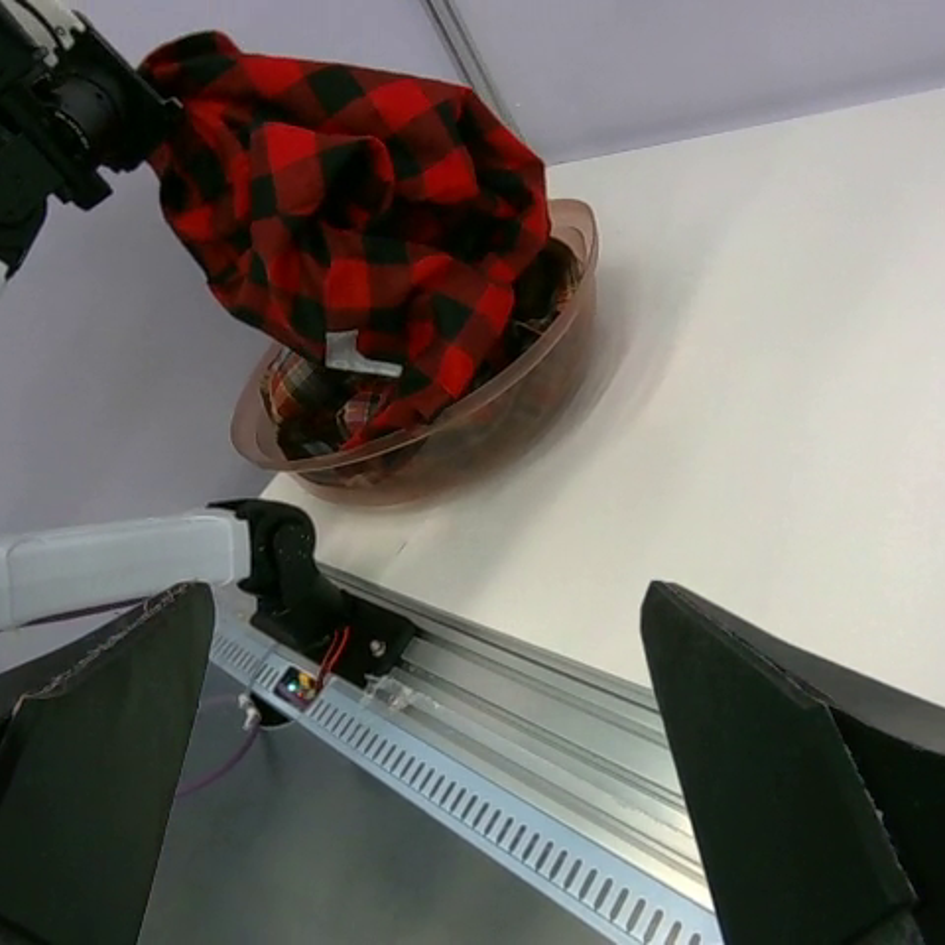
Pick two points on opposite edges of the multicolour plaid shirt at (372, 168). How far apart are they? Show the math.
Physical size ≈ 26.8 cm
Edge pixels: (219, 300), (466, 89)
Size in the image = √((466 − 219)² + (300 − 89)²) = 325 px
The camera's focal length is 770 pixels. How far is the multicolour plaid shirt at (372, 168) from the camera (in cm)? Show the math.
Depth = focal length × physical size / size in the image = 770 × 26.8 / 325 = 63.5 cm
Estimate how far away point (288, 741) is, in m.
0.652
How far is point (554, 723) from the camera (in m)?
0.531
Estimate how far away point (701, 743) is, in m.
0.114
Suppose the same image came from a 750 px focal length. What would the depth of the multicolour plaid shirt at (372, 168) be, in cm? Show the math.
Depth = focal length × physical size / size in the image = 750 × 26.8 / 325 = 61.8 cm
